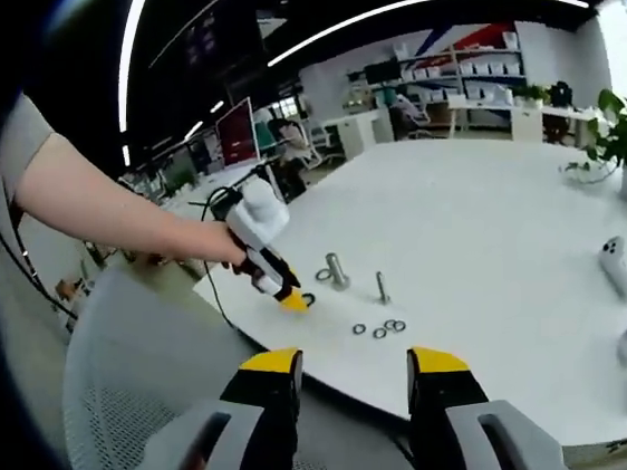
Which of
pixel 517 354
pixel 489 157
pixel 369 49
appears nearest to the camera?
pixel 517 354

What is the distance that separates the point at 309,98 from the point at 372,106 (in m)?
1.983

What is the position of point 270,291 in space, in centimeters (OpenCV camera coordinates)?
(-6.3, 8.1, 33.0)

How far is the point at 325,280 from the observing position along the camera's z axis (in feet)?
1.442

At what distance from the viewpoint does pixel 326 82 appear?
5.091m

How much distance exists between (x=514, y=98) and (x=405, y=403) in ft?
11.690

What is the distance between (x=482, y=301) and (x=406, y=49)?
591.5cm

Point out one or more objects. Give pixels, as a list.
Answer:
- mesh chair (126, 427)

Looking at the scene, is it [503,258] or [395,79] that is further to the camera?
[395,79]

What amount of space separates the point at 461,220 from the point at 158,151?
604.7 cm

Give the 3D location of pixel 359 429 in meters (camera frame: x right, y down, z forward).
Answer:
(0.045, 0.223, 0.199)

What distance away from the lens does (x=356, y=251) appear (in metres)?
0.480

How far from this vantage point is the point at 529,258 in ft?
0.902

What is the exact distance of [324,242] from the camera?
1.823ft

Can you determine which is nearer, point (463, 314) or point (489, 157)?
point (463, 314)

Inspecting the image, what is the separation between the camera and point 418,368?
0.076m

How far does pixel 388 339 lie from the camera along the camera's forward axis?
285 millimetres

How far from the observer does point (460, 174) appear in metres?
0.617
